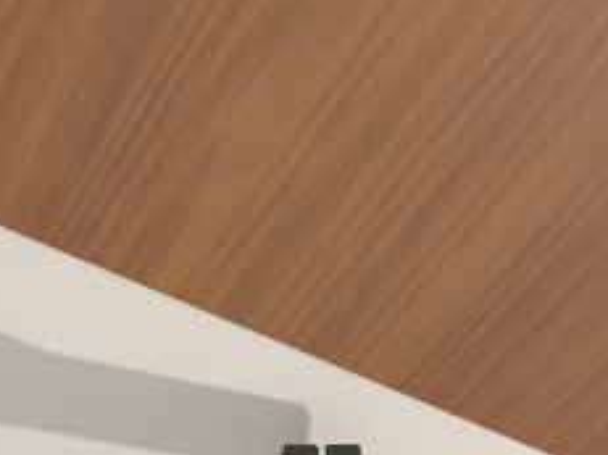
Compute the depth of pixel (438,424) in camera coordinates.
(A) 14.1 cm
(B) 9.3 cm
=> (A)
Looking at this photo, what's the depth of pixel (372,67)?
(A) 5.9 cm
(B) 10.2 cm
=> (B)
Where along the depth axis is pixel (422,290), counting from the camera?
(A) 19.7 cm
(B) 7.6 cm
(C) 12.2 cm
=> (C)
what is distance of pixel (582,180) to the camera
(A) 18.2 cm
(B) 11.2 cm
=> (B)
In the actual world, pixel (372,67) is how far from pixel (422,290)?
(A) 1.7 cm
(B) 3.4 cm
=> (B)
